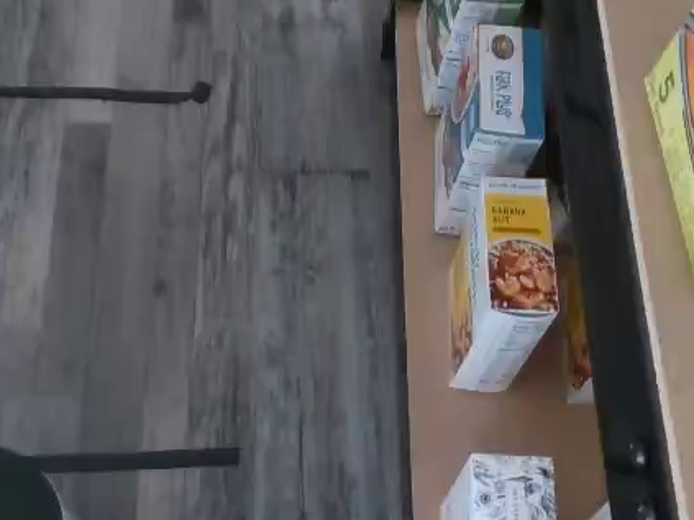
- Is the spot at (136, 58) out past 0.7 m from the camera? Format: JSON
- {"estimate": true}
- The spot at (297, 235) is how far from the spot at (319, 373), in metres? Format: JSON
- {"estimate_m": 0.158}
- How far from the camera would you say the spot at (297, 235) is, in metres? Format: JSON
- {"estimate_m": 1.091}
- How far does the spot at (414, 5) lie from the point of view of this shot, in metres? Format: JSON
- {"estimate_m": 1.084}
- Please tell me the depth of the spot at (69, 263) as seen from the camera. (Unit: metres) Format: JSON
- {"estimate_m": 1.082}
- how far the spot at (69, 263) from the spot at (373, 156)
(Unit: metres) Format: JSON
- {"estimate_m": 0.358}
